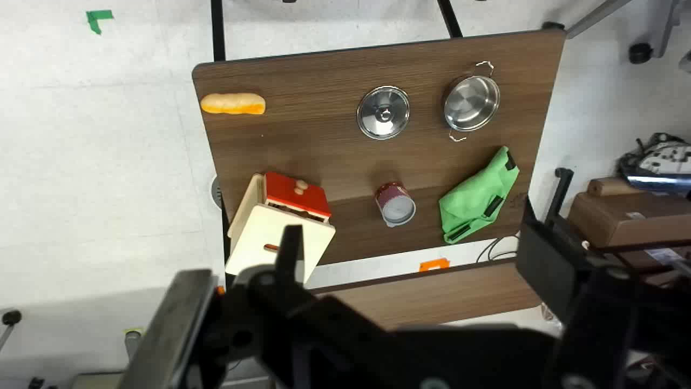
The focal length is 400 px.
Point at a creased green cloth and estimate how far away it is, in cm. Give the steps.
Pixel: (476, 193)
Opposite edges: (442, 230), (517, 168)
Size in the image = sqrt((517 - 442)**2 + (230 - 168)**2) = 97 px
True size ~ 20.2 cm
Depth = focal length * true size / size in the image = 400 * 20.2 / 97 = 83.3 cm
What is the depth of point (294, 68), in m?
0.649
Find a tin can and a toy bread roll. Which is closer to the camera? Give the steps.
Tin can: at (393, 198), depth ~ 76.6 cm
Toy bread roll: at (232, 103), depth ~ 65.3 cm
Compare the depths: 65.3 < 76.6
Answer: toy bread roll
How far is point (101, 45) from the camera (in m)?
1.271
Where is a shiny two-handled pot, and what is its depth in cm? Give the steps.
Pixel: (469, 103)
Opposite edges: (446, 120), (495, 82)
Size in the image = sqrt((495 - 446)**2 + (120 - 82)**2) = 62 px
True size ~ 10.6 cm
Depth = focal length * true size / size in the image = 400 * 10.6 / 62 = 68.4 cm
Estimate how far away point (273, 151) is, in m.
0.720
